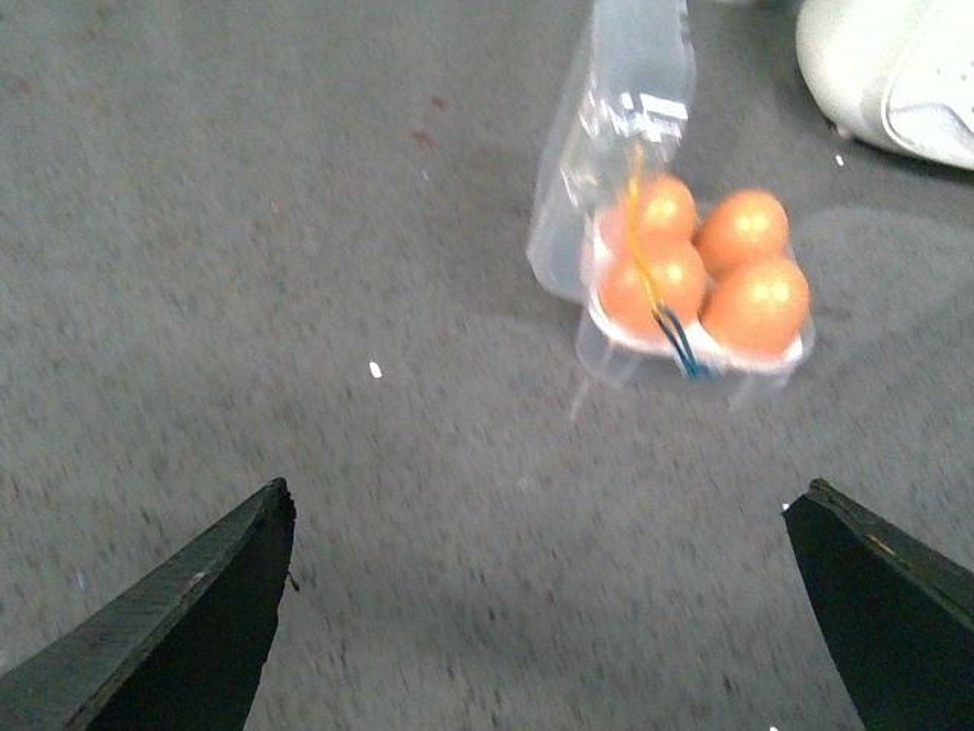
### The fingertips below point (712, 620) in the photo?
no

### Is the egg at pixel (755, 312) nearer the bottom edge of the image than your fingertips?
no

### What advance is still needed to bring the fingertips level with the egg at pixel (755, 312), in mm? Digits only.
151

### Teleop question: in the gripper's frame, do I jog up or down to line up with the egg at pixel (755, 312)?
down

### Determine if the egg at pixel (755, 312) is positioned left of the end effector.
no

